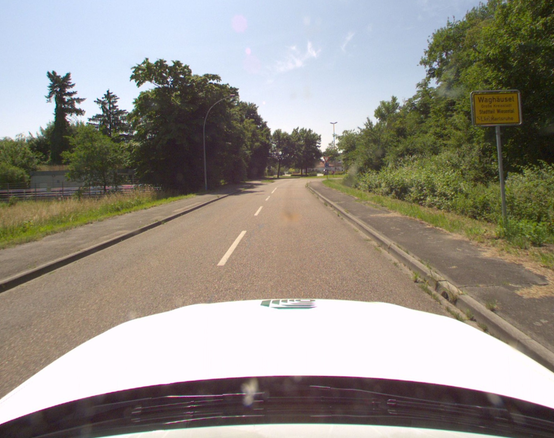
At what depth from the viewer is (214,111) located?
29484 millimetres

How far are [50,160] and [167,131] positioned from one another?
42.3 metres

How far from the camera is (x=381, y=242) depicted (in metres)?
6.91

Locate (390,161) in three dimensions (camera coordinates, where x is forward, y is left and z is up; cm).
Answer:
(2812, -973, 484)

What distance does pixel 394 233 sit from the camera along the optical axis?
7321mm

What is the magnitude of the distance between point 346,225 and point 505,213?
4.99 m

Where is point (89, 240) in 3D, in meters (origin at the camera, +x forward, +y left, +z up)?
(8.15, 4.44, -0.46)

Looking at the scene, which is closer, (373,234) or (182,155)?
(373,234)

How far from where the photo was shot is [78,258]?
6822 millimetres

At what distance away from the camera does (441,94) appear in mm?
30319

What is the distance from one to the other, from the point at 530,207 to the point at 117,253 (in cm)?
1042

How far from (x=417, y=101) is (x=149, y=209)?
3438 centimetres

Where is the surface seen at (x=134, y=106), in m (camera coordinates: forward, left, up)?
(31.39, 13.78, 10.69)

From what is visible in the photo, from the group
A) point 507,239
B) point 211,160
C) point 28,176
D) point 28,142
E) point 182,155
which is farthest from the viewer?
point 28,142

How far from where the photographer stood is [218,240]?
7634mm

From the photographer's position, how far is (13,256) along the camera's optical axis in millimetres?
6719

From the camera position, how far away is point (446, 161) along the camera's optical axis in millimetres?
20682

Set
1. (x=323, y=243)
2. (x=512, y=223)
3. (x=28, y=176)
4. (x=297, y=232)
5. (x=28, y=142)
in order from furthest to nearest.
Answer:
(x=28, y=142) > (x=28, y=176) > (x=512, y=223) > (x=297, y=232) > (x=323, y=243)

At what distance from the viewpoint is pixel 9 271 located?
5.66 meters

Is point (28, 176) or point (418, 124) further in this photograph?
point (28, 176)

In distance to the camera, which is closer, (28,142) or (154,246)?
(154,246)

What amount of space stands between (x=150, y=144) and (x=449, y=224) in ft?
87.2

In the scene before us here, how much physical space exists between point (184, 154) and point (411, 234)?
25860mm
